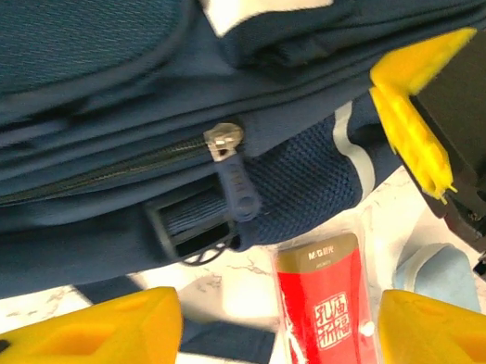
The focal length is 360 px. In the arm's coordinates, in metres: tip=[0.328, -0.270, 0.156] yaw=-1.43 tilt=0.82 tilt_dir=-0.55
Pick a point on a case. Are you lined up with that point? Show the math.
Case: pixel (436, 274)
Where the gripper would land if lowered straight down: (173, 269)
Error right in the picture: about 0.224 m
Error up in the picture: about -0.020 m
Picture right, in the arm's axes = (cos(yaw), sin(yaw)) = (cos(-1.43), sin(-1.43)) = (0.140, -0.990)
Picture up, in the arm's axes = (-sin(yaw), cos(yaw)) = (0.990, 0.140)
Move = error right * picture right + error up * picture up = 0.224 * (0.140, -0.990) + (-0.020) * (0.990, 0.140) = (0.012, -0.225) m
Target = tip + move = (0.328, -0.270) + (0.012, -0.225) = (0.340, -0.495) m
Distance to move = sqrt(0.012^2 + (-0.225)^2) = 0.225 m
Lined up (within 0.02 m)? 0.225 >= 0.02, so no
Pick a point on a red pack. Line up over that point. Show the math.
Red pack: pixel (324, 334)
Where the gripper would land if lowered straight down: (173, 269)
Error right in the picture: about 0.129 m
Error up in the picture: about -0.061 m
Picture right, in the arm's axes = (cos(yaw), sin(yaw)) = (cos(-1.43), sin(-1.43)) = (0.140, -0.990)
Picture up, in the arm's axes = (-sin(yaw), cos(yaw)) = (0.990, 0.140)
Move = error right * picture right + error up * picture up = 0.129 * (0.140, -0.990) + (-0.061) * (0.990, 0.140) = (-0.042, -0.136) m
Target = tip + move = (0.328, -0.270) + (-0.042, -0.136) = (0.286, -0.406) m
Distance to move = sqrt((-0.042)^2 + (-0.136)^2) = 0.142 m
Lined up before moving (within 0.02 m)? 0.142 >= 0.02, so no
